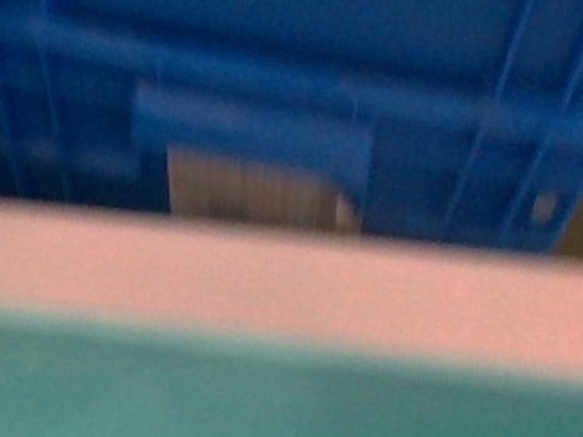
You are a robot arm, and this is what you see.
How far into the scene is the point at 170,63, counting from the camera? 0.36 m
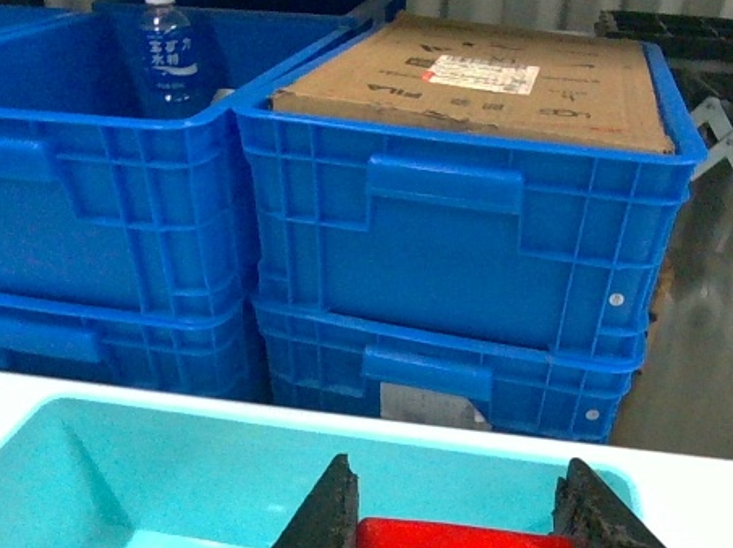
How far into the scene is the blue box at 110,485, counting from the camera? 0.38 m
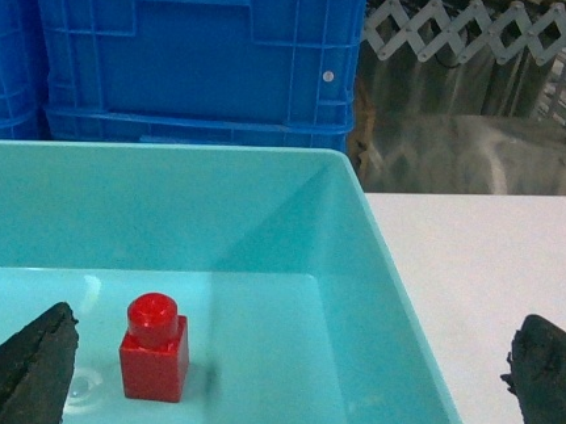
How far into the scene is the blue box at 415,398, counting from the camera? 0.20 m
